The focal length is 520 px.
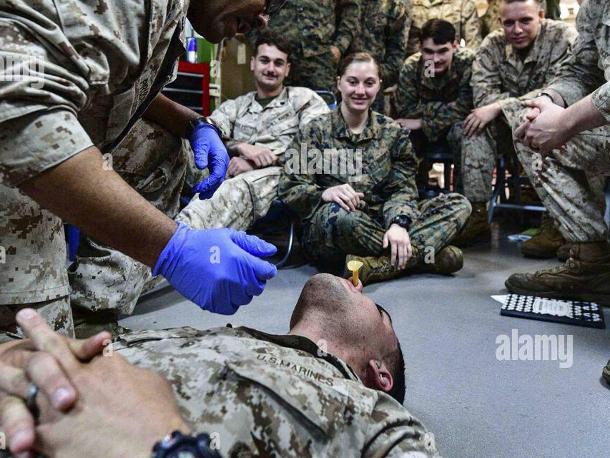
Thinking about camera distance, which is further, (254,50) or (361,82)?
(254,50)

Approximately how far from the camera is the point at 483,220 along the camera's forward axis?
346 cm

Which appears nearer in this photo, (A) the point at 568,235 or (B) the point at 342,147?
(A) the point at 568,235

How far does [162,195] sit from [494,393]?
3.64ft

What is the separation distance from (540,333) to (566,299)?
50cm

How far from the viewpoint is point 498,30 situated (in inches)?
140

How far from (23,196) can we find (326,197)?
1.83 metres

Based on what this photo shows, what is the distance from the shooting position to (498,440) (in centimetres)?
120

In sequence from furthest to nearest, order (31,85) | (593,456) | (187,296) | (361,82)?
1. (361,82)
2. (593,456)
3. (187,296)
4. (31,85)

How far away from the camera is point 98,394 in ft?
2.14

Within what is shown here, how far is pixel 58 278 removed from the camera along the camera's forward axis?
3.33 feet

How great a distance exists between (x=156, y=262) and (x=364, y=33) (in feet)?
12.4

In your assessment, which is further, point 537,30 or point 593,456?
point 537,30

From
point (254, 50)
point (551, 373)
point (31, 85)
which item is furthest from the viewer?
point (254, 50)

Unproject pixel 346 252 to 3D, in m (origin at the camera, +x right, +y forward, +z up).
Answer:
(0.22, 2.66, -0.12)

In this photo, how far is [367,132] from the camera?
9.44ft

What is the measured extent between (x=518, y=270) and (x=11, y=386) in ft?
8.48

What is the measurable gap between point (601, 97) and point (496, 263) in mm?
1499

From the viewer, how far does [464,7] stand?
4532 millimetres

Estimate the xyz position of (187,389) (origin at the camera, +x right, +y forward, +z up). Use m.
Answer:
(-0.17, 0.79, -0.24)

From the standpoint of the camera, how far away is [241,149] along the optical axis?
2968 mm

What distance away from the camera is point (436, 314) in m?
2.08

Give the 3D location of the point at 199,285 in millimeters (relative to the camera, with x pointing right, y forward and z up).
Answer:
(-172, 865, -92)
